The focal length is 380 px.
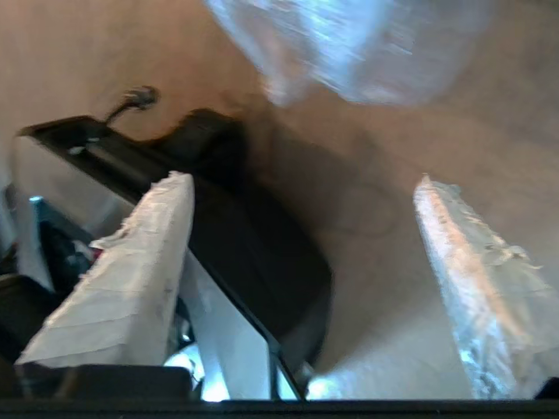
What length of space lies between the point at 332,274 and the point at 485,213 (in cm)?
24.5

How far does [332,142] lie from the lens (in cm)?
49.9

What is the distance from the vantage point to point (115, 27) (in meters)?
0.60

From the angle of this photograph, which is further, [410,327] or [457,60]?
[410,327]

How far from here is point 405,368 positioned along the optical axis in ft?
2.05

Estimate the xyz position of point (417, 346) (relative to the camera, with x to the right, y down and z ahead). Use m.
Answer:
(0.215, 0.216, 0.592)

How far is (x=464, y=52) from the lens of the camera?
1.243ft

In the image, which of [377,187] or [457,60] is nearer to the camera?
[457,60]

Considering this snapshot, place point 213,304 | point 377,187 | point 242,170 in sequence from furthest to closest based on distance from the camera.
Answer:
1. point 242,170
2. point 377,187
3. point 213,304

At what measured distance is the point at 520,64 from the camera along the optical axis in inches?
14.19

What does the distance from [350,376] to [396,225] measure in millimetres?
353

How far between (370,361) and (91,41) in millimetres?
739

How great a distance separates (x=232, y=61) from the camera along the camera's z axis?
0.52 m

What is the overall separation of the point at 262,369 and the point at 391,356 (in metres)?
0.31

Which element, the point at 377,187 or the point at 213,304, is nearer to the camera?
the point at 213,304

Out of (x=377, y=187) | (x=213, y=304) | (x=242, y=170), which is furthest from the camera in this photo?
(x=242, y=170)

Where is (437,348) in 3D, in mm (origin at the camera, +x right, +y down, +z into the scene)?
(239, 212, 572)

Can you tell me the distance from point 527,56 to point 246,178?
39.1 cm

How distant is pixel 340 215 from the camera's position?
1.805ft

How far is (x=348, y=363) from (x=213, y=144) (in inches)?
18.57

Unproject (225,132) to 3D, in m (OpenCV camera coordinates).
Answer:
(-0.075, -0.105, 0.519)

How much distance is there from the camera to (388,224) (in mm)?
520

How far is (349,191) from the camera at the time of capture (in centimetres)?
52.3
